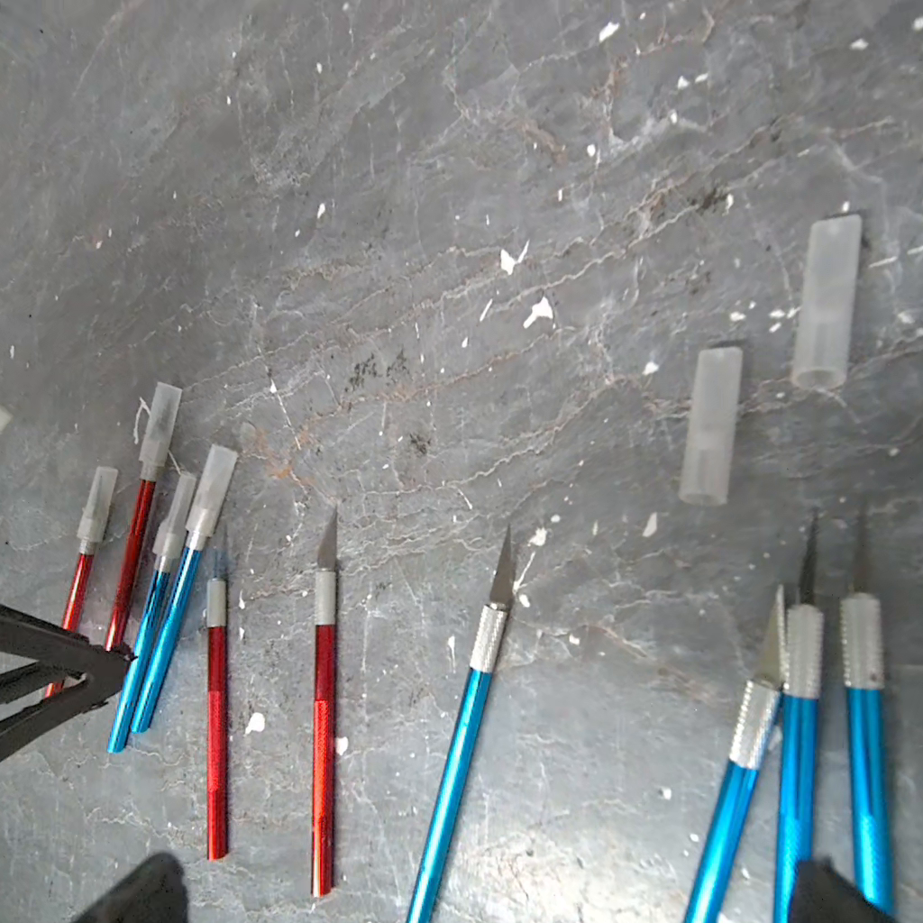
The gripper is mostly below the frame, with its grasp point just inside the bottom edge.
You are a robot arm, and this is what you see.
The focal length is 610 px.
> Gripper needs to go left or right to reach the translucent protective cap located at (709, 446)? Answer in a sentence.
To line up with the translucent protective cap located at (709, 446), the gripper must shift right.
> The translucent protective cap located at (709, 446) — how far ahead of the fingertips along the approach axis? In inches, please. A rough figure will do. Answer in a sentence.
The gripper's remaining advance to be level with the translucent protective cap located at (709, 446) is 4 inches.
